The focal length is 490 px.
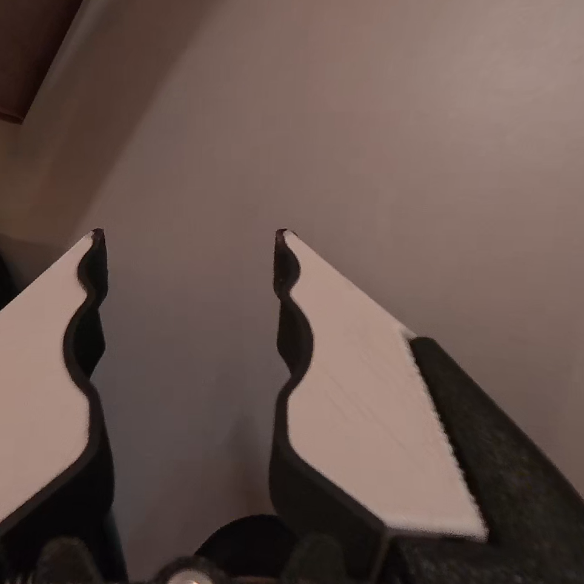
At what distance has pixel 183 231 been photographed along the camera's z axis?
0.847 ft

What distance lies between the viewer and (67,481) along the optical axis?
0.063m

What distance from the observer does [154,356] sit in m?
0.254

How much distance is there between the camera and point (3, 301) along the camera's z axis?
303 mm

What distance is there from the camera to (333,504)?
0.069 meters

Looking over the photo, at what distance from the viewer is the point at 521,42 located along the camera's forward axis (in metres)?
0.204

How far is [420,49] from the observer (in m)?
0.220

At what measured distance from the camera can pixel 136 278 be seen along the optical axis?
268 millimetres

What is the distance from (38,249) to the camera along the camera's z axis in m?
0.309
